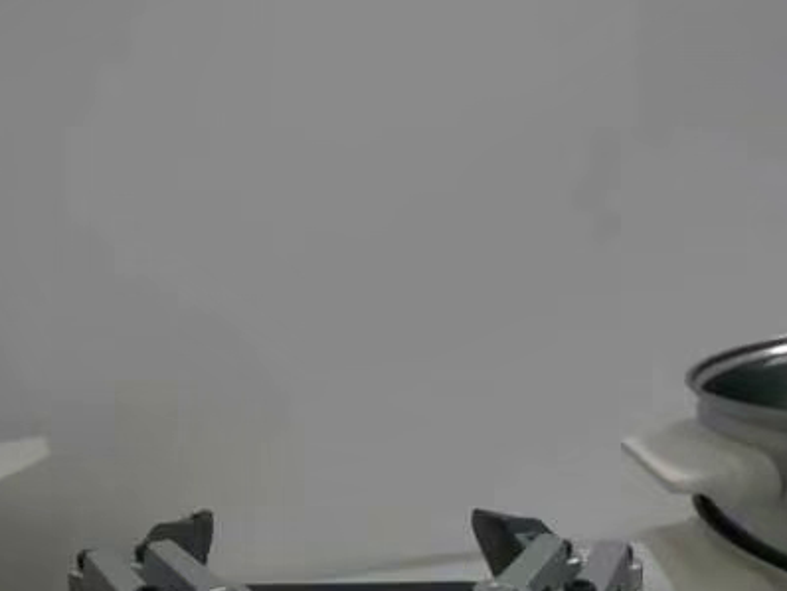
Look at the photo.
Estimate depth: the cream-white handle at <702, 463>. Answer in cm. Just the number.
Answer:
30.6
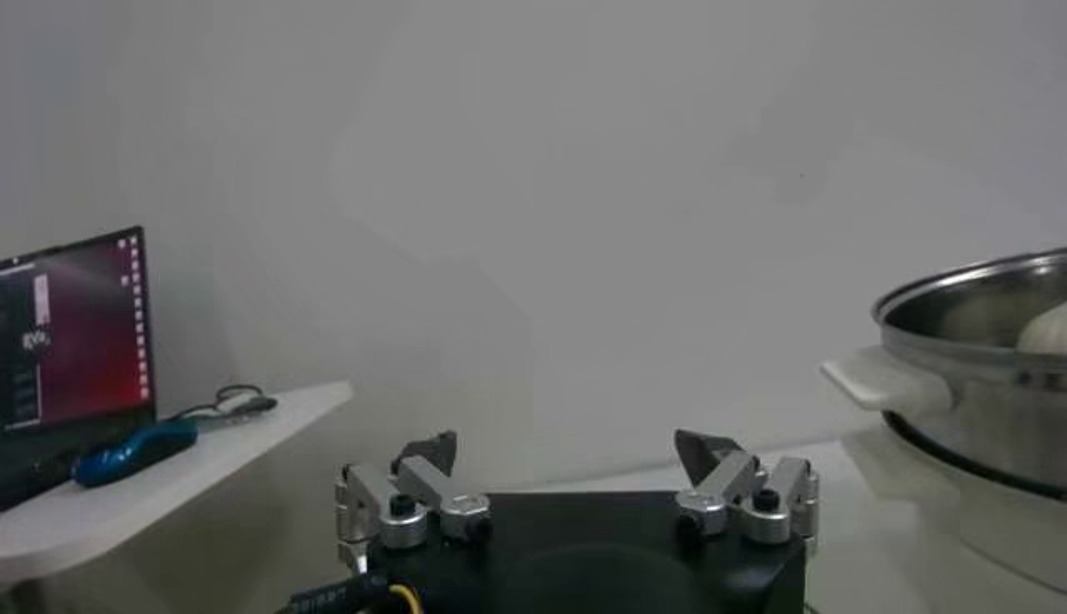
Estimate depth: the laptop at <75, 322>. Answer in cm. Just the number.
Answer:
72.1
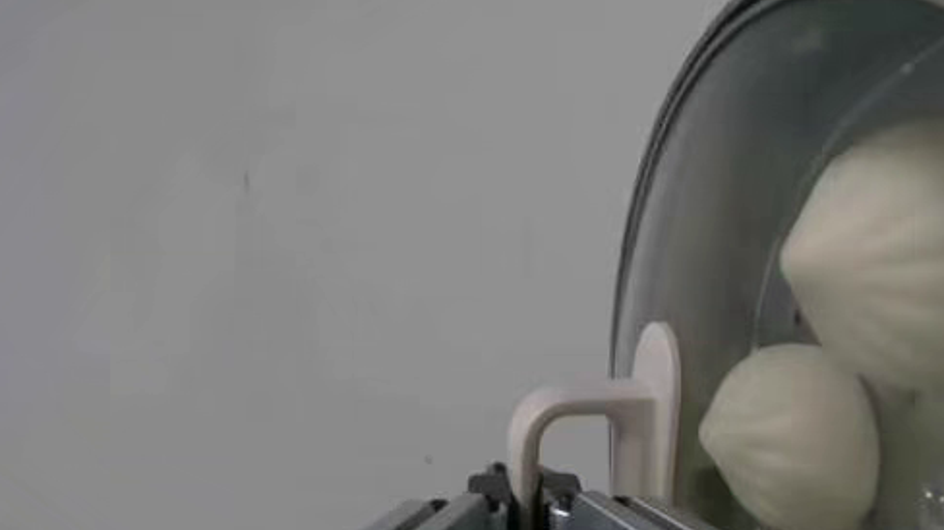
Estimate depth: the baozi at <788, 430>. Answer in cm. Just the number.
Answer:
23.0
